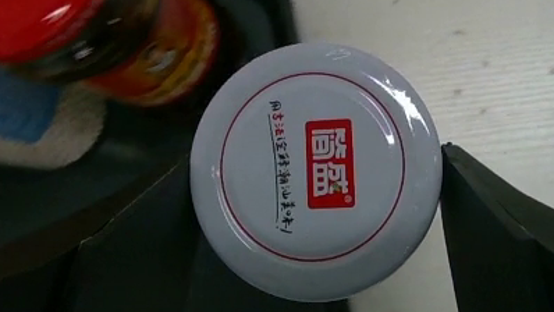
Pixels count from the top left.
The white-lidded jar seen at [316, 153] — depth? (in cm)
12.8 cm
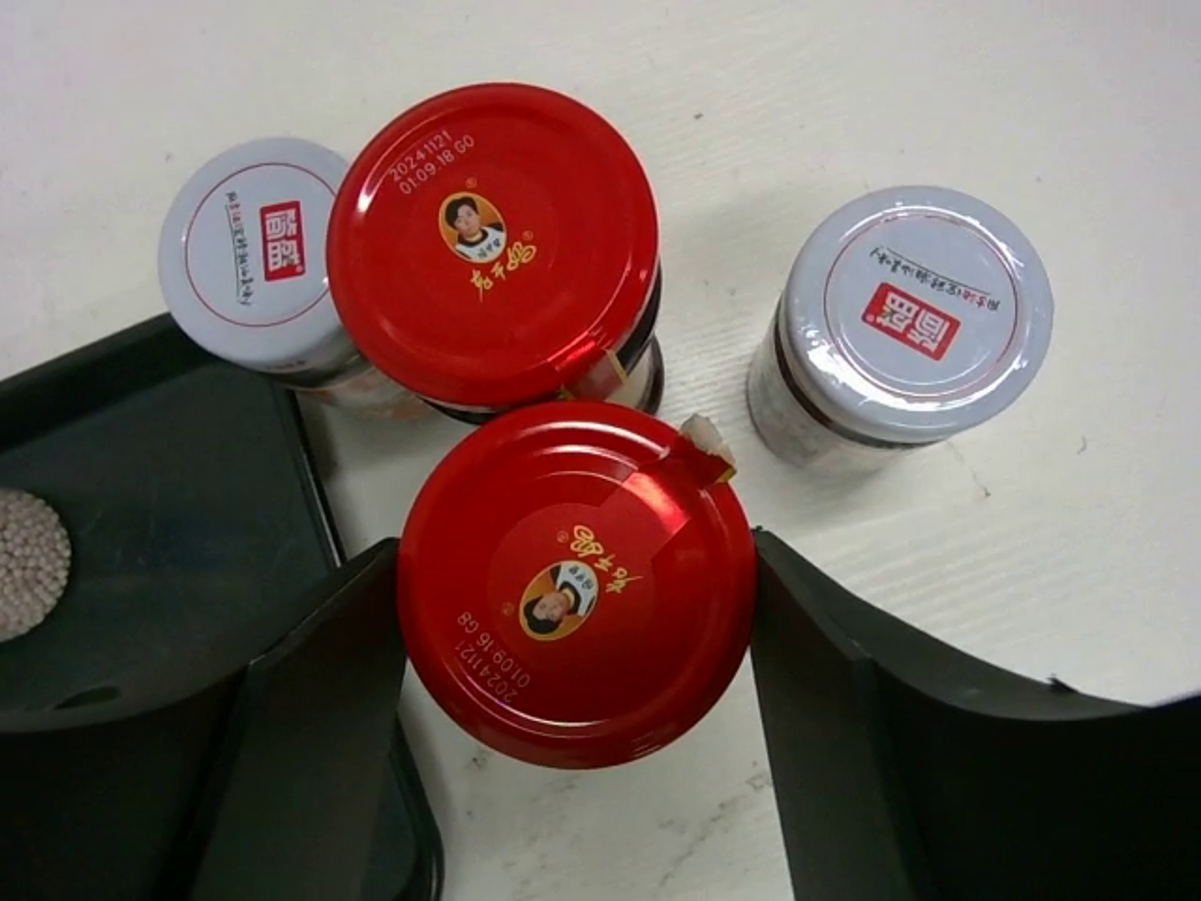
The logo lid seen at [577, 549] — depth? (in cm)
12.5 cm
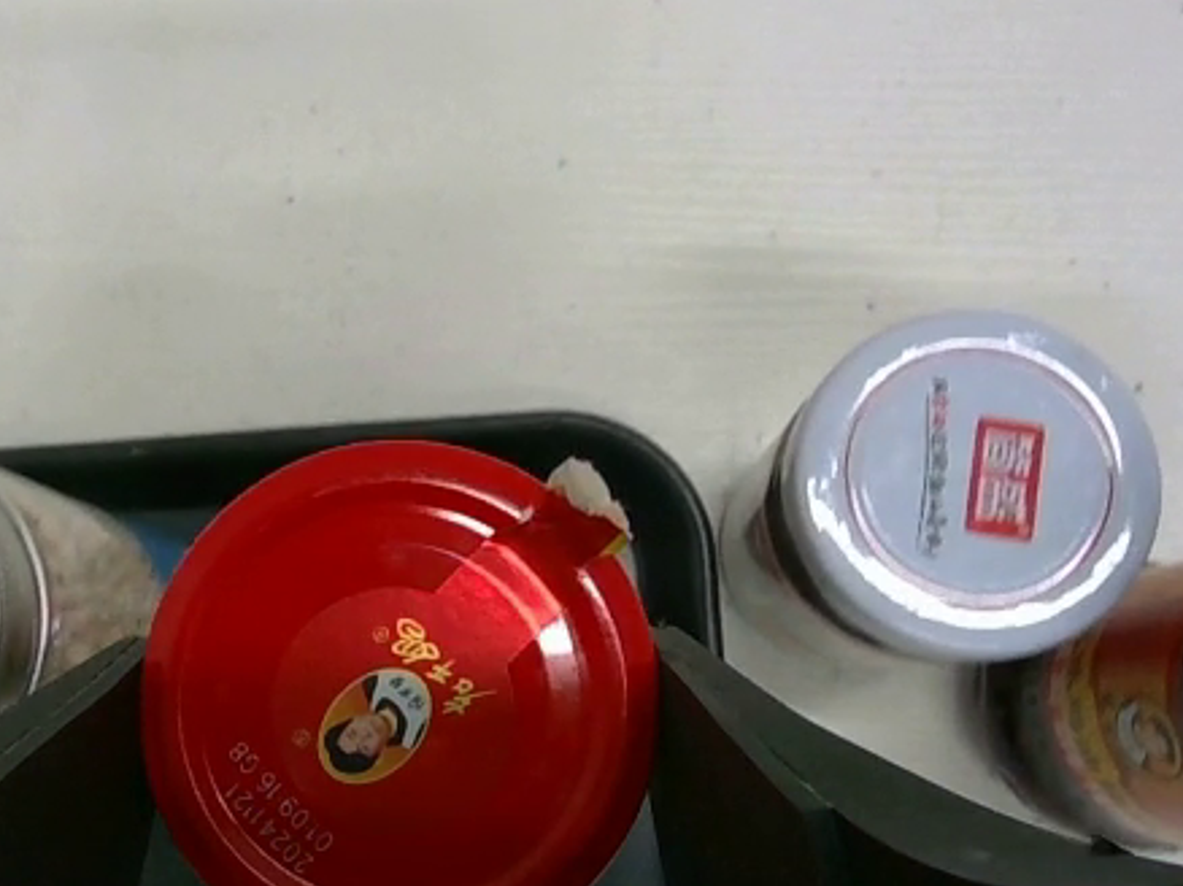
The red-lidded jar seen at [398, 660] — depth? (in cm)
12.5 cm
